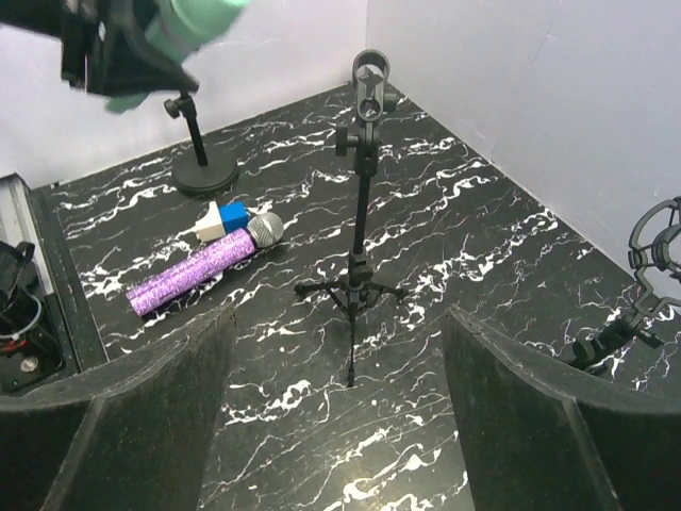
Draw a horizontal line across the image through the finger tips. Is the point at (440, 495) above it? No.
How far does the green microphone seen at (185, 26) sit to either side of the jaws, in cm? Roughly 10.6 centimeters left.
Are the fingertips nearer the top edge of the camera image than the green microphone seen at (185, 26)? No.
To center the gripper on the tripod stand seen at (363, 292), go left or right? From what I can see, right.
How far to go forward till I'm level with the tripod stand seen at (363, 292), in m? About 0.211 meters along the axis.
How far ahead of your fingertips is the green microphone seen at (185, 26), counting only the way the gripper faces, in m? Around 0.226 meters forward.
